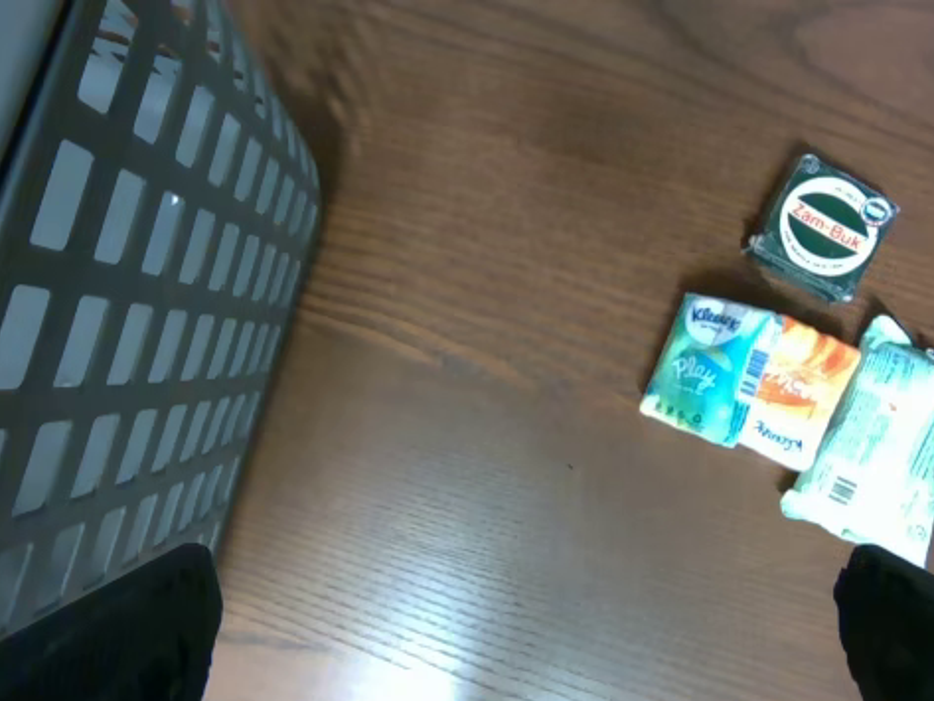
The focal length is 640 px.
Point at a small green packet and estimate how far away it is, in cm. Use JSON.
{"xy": [830, 216], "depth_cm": 35.8}
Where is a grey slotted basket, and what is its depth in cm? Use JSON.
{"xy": [68, 427], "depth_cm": 18.7}
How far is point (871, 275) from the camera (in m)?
0.381
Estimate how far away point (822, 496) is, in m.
0.353
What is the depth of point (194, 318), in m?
0.251
